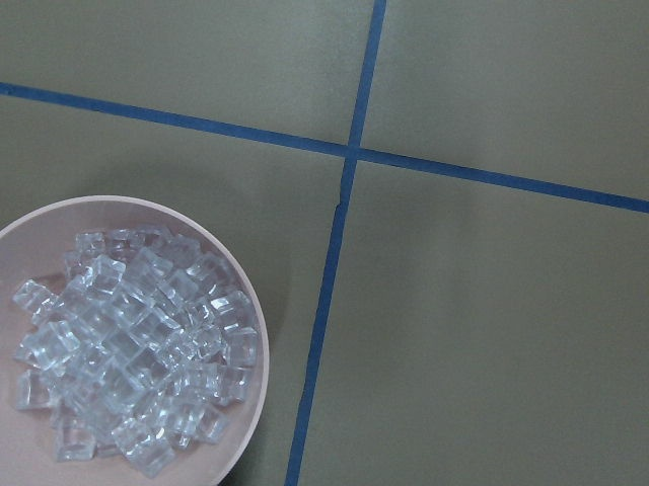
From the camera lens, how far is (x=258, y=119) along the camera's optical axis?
391mm

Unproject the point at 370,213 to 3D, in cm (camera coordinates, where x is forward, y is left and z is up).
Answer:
(38.9, -3.7, 2.4)

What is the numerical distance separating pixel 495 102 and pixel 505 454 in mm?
291

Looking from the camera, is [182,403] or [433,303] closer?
[182,403]

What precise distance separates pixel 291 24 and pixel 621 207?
318 millimetres

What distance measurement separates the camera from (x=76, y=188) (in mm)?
384

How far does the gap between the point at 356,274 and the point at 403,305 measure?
4.6 cm

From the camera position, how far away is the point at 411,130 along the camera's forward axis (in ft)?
1.291

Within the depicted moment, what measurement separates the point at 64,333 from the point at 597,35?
0.484 meters

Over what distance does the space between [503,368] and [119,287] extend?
304 mm

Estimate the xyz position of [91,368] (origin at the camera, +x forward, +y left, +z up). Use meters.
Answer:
(0.321, 0.161, -0.087)

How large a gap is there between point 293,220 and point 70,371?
194 mm

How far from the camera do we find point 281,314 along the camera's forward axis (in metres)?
0.382

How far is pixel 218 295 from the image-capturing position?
32.9 centimetres

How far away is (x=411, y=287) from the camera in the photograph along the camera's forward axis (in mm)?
387

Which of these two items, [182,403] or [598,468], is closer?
[182,403]

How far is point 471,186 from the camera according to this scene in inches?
15.44

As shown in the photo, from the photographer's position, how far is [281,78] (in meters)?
0.393

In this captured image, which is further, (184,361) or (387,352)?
(387,352)

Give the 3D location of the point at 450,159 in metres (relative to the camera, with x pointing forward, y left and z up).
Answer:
(0.393, -0.105, 0.069)

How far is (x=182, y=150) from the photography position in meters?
0.388
